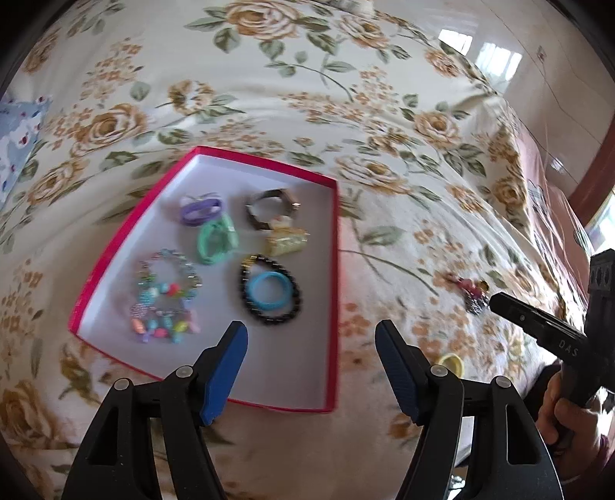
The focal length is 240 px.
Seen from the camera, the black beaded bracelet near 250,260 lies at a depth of 22.1 cm.
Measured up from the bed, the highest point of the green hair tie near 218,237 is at 2.1 cm.
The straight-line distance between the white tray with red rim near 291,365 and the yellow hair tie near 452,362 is 16.2 cm.
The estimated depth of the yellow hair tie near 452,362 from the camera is 19.5 cm.
